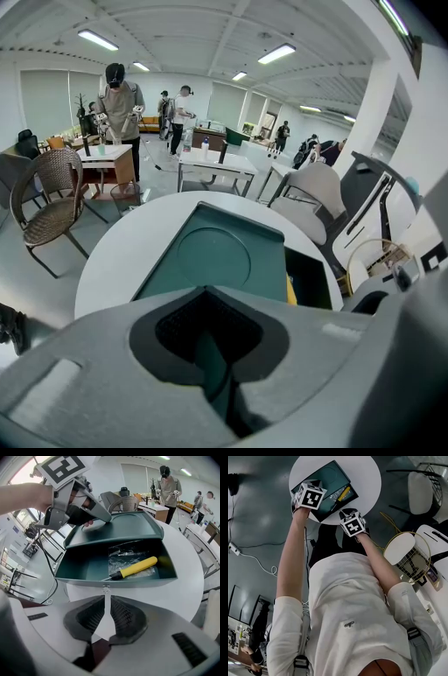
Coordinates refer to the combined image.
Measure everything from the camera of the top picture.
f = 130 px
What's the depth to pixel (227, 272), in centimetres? 13.5 cm.
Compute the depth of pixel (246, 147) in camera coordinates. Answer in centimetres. 329.5 cm.
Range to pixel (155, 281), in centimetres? 10.4 cm.
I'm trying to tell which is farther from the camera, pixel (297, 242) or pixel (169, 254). Pixel (297, 242).
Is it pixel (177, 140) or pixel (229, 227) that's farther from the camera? Pixel (177, 140).
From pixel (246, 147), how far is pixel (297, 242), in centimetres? 367.0 cm.
